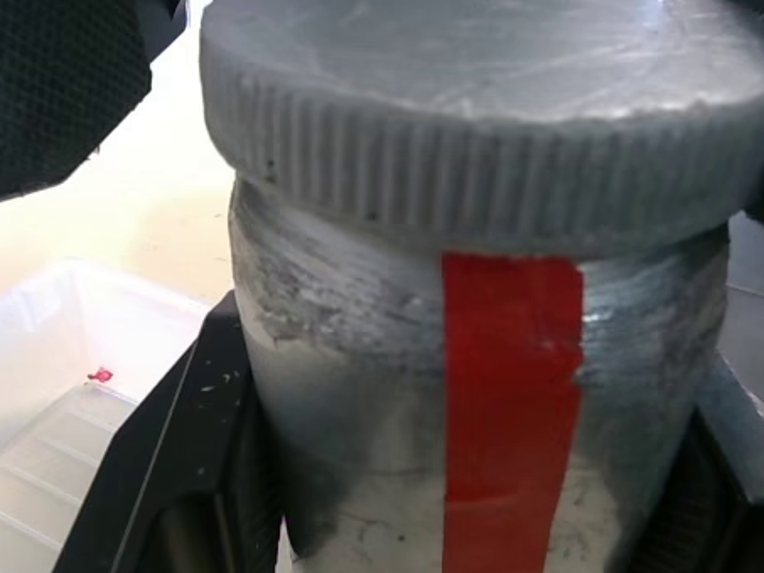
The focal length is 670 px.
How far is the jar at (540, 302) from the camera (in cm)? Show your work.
Real size ≈ 4.4 cm
Edges: (238, 302), (724, 302)
Size in the image = 724 - 238 = 486 px
Depth = focal length * real size / size in the image = 670 * 4.4 / 486 = 6.1 cm
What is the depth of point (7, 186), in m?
0.066
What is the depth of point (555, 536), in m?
0.062
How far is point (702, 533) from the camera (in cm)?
6.1
